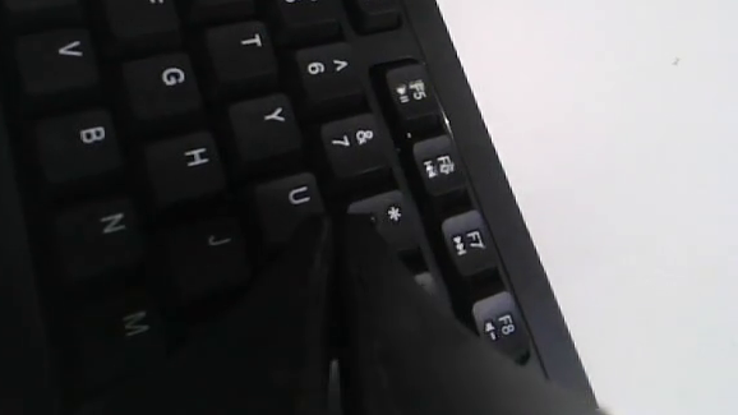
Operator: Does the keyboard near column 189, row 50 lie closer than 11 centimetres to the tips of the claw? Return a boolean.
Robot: true
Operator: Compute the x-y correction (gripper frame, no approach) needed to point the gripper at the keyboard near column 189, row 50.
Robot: left by 3.3 centimetres, up by 3.8 centimetres
